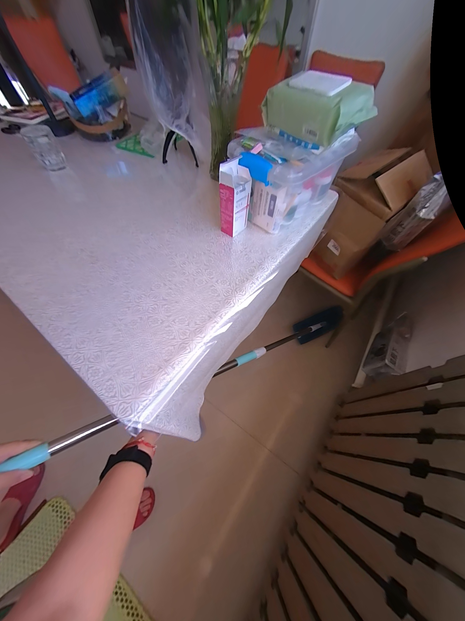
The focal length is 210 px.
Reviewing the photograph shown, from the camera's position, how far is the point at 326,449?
28.65 inches

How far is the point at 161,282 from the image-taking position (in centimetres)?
43.9

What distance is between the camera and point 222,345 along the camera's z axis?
1.593 feet

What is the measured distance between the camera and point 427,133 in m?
0.769

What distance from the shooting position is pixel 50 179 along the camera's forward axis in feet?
2.114

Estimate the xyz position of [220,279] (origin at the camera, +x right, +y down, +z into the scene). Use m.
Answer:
(-0.026, -0.067, 0.449)

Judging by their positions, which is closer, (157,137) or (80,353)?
(80,353)

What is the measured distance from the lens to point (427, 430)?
404 mm

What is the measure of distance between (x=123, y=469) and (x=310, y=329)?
3.015 ft

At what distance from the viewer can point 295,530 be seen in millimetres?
624

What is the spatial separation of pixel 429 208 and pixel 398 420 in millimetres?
587

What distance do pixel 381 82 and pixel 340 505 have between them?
1763mm

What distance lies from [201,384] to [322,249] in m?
0.669

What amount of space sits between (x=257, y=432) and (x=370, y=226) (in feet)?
4.379

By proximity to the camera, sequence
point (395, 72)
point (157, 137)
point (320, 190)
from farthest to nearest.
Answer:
point (395, 72) > point (157, 137) > point (320, 190)

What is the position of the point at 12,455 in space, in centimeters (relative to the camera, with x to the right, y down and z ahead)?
(-36.2, 23.9, 34.0)

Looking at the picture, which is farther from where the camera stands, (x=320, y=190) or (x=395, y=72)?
(x=395, y=72)

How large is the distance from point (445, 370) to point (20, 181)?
1238 millimetres

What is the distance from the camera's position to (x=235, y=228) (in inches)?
19.55

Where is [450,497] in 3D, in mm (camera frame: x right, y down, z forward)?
(324, 278, 307)

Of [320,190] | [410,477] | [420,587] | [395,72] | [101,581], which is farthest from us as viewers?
[395,72]

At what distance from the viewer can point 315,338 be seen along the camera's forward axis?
1.197 meters

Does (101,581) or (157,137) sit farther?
(157,137)
